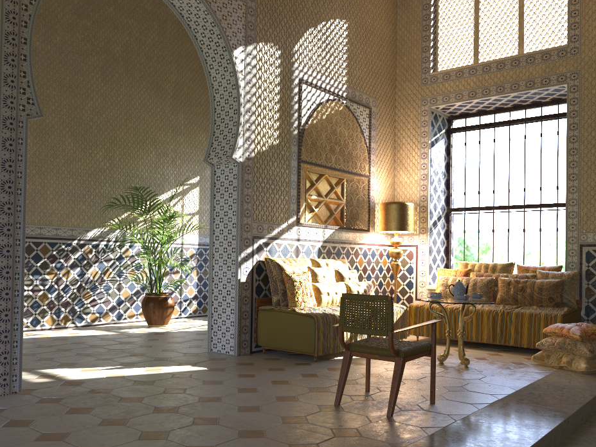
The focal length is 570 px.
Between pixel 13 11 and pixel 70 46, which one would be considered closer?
pixel 13 11

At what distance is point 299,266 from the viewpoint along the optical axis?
968 cm

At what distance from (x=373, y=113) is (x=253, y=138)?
12.9 ft

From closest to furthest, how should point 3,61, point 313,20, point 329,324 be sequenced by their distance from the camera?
point 3,61 < point 329,324 < point 313,20

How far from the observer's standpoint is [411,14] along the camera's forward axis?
13133mm

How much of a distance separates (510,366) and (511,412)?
2826 mm

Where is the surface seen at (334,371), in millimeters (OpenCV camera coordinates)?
(515, 2077, 7904)

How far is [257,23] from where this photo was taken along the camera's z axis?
9634mm

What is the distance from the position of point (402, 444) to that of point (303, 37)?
26.0ft

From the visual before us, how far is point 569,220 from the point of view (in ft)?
35.1

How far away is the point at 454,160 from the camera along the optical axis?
13.6 meters

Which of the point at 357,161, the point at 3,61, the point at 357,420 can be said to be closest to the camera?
the point at 357,420

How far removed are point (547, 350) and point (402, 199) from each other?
5175 mm

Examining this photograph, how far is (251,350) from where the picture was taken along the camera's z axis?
9275 millimetres

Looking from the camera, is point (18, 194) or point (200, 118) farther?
point (200, 118)

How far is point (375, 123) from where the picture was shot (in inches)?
492

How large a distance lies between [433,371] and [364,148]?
22.2ft

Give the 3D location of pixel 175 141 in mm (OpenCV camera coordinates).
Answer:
(-3130, -2092, 14632)

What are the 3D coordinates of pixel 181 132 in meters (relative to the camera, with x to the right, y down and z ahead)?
(-3.00, -2.34, 14.79)

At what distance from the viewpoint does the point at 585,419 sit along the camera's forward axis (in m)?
6.30

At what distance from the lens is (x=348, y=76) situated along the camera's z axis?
38.5ft

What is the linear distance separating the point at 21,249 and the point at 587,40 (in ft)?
33.5

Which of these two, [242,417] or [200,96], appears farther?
[200,96]
